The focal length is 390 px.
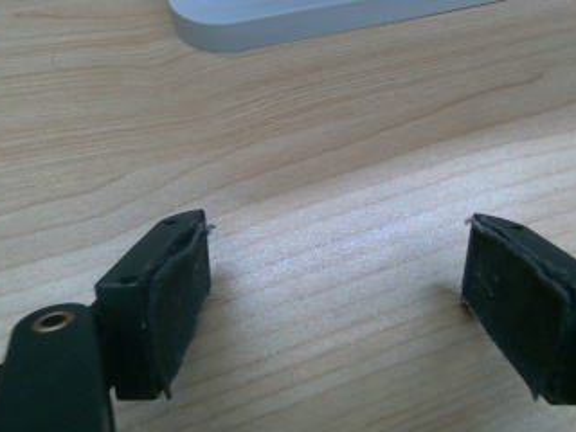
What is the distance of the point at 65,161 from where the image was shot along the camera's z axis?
5.04 inches

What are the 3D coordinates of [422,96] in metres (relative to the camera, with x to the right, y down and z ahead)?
(0.050, -0.044, 0.143)

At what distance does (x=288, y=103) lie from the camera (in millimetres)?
141

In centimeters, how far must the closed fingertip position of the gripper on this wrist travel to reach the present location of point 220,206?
3.6

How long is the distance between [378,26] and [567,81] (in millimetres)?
77

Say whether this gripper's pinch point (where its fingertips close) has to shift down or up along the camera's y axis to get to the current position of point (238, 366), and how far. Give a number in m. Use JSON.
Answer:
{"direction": "down", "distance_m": 0.030}

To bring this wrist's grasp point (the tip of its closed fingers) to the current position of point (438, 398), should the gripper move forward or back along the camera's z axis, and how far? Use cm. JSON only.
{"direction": "back", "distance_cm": 2.0}

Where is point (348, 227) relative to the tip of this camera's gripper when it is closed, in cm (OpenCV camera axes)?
(0.5, -0.4, 0.3)

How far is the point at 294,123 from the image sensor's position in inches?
5.36

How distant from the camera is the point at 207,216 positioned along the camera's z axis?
0.118 metres

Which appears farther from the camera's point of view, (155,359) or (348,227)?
(348,227)

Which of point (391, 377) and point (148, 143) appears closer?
point (391, 377)

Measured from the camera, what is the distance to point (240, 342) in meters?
0.100

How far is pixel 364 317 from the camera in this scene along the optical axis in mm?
103

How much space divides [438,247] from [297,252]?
0.041 metres

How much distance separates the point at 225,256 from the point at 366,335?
0.044 m

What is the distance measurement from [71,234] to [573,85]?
7.23 inches

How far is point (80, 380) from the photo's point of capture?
52mm

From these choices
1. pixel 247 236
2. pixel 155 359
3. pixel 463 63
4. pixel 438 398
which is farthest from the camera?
pixel 463 63

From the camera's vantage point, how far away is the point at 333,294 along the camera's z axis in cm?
10.6

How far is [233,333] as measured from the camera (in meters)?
0.101

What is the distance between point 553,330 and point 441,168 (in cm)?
7.2

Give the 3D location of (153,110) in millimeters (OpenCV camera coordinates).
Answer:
(-47, -37, 139)

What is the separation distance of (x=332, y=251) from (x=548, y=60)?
0.407 ft

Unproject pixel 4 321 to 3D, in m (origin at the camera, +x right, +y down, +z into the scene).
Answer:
(-0.073, 0.027, 0.103)

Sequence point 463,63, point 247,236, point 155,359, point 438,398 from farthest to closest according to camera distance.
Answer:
point 463,63
point 247,236
point 438,398
point 155,359

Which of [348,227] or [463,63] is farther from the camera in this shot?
[463,63]
